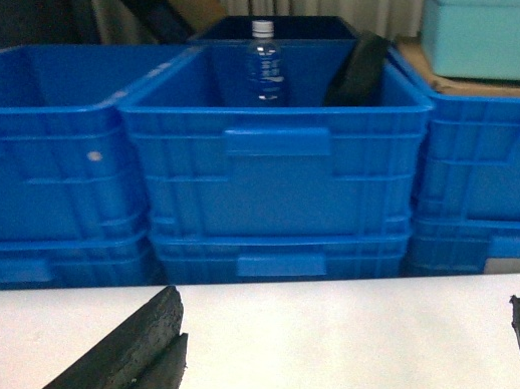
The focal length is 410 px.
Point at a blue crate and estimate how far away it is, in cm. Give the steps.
Pixel: (233, 169)
Edges: (134, 141), (422, 137)
Apparent size = sqrt((422 - 134)**2 + (141 - 137)**2) = 288 px
Real size ~ 29.3 cm
Distance from the camera = focal length * real size / apparent size = 410 * 29.3 / 288 = 41.7 cm
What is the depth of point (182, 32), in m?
1.16
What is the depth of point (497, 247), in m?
0.52
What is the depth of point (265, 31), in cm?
66.0
